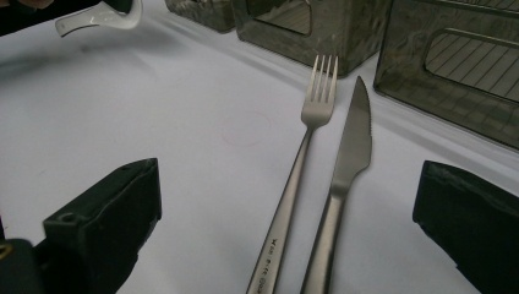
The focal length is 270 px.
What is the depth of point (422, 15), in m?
0.163
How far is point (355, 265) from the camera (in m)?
0.133
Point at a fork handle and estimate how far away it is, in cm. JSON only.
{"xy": [263, 262], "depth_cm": 13.9}
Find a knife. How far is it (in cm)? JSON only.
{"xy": [354, 156], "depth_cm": 17.5}
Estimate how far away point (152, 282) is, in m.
0.140
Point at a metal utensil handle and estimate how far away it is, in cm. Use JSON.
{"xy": [317, 277], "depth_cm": 13.0}
